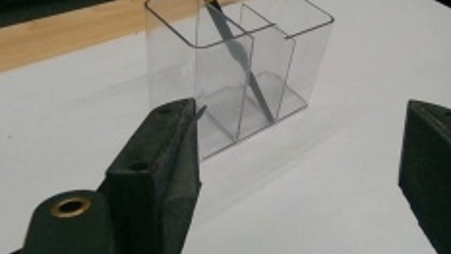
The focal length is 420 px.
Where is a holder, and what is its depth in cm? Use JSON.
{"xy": [235, 55], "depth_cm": 25.5}
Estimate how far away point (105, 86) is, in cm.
35.2
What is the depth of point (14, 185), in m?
0.267
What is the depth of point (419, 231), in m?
0.289
